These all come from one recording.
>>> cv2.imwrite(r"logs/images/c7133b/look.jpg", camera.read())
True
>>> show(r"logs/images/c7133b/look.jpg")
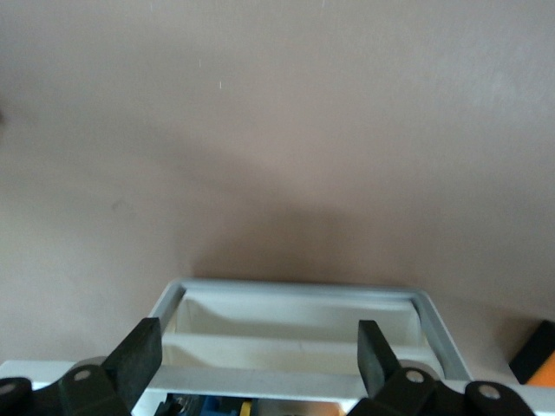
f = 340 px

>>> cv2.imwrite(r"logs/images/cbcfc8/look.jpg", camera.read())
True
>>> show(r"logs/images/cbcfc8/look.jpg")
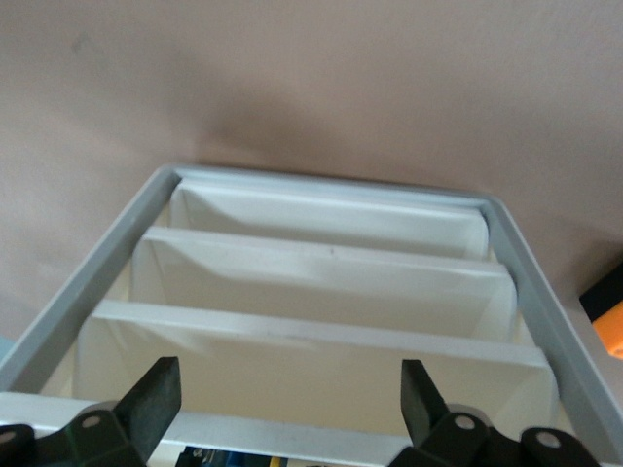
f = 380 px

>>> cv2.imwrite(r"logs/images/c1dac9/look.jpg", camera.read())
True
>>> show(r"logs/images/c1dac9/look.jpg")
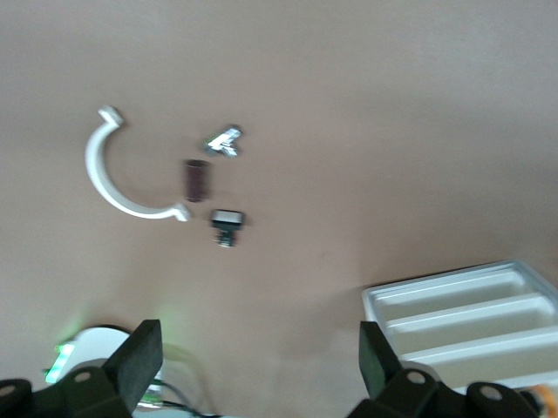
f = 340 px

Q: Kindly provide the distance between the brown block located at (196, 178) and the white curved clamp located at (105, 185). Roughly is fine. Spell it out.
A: Fifteen centimetres.
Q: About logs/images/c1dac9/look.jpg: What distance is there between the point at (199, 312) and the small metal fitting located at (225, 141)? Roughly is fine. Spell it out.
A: Thirty-six centimetres.
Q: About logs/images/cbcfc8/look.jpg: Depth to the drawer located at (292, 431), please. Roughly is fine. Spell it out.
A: Sixteen centimetres.
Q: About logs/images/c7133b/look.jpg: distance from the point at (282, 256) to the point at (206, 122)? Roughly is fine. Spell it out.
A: Sixteen centimetres.
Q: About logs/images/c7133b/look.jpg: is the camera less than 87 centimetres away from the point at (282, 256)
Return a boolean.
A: True
